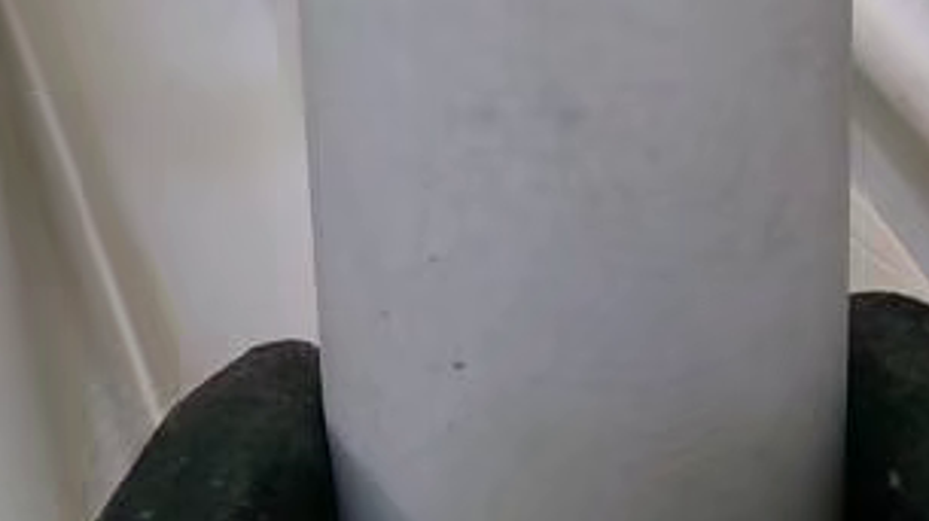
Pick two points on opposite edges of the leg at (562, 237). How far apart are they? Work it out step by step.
True size ≈ 3.2 cm
Endpoints: (313, 245), (846, 229)
Apparent size = √((846 − 313)² + (245 − 229)²) = 533 px
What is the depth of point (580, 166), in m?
0.067
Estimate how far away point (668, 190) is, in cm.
6.7
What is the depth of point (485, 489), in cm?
7.1
